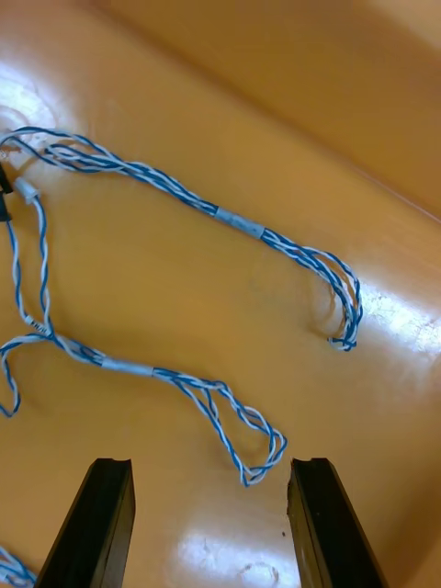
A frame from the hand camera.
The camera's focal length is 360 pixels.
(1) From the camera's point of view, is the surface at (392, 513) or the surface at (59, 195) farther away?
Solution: the surface at (392, 513)
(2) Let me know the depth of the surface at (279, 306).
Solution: about 0.15m
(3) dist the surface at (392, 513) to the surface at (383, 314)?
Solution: about 0.10m
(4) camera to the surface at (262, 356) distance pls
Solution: about 0.15m
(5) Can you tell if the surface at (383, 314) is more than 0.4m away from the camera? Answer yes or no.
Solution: no
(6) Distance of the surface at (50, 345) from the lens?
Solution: about 0.14m
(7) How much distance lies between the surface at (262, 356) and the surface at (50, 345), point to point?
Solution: about 0.09m
